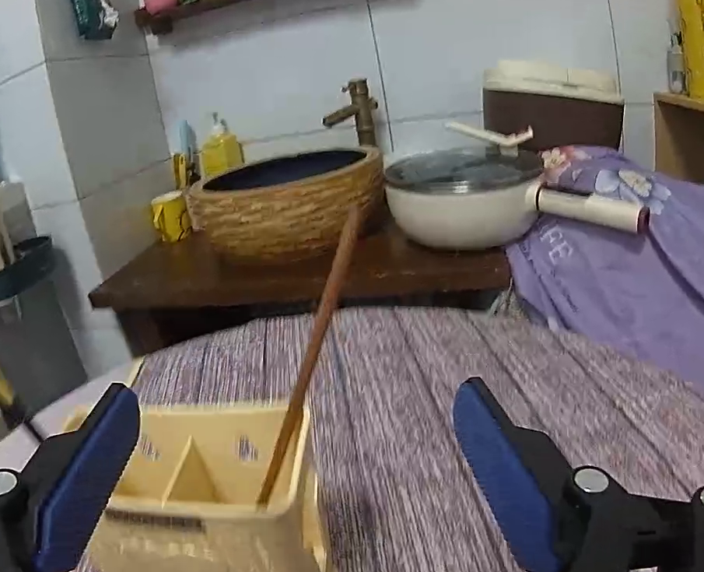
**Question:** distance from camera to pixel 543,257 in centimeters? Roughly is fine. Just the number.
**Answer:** 71

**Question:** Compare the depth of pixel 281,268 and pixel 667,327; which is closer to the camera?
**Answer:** pixel 667,327

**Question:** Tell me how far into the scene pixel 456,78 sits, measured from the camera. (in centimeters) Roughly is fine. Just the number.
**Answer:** 103

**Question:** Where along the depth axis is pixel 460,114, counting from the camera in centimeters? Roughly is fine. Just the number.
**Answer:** 106

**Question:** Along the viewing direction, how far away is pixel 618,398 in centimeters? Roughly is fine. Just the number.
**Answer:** 40

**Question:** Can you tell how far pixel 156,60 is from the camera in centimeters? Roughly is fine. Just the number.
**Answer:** 109

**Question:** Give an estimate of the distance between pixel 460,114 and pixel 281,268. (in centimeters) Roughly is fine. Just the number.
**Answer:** 58

